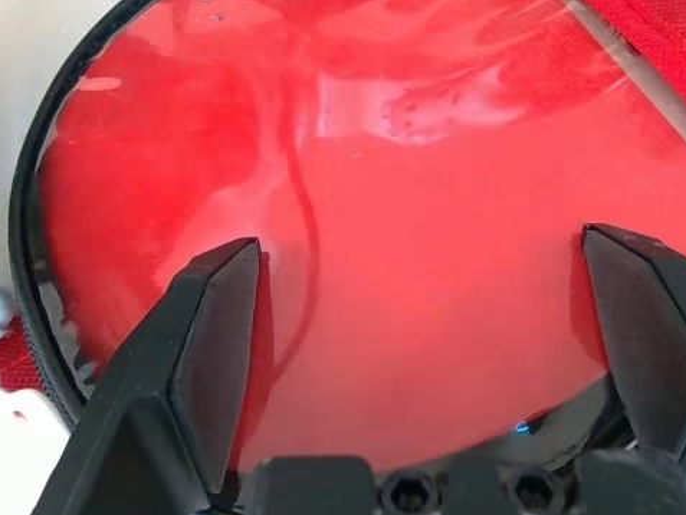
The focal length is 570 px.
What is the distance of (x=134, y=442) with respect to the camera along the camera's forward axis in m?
0.078

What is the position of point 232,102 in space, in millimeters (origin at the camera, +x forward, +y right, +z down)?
(147, -28, -40)

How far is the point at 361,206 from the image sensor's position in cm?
13.2

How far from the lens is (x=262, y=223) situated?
0.135m

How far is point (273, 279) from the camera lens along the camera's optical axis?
0.129 metres

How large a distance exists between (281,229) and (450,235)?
3.9cm

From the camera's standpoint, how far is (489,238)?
126mm

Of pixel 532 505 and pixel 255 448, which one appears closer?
pixel 532 505

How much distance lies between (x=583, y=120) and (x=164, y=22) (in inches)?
4.63

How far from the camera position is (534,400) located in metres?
0.114

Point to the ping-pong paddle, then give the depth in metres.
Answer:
(394, 158), 0.135 metres

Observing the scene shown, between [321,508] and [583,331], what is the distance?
77mm

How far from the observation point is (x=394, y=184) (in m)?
0.133

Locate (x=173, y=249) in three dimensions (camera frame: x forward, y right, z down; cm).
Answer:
(13.7, -4.0, -0.2)

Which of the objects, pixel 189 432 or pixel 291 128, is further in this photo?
pixel 291 128

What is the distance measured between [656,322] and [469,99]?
0.072 m

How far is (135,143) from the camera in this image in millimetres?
147

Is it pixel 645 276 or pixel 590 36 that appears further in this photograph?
pixel 590 36
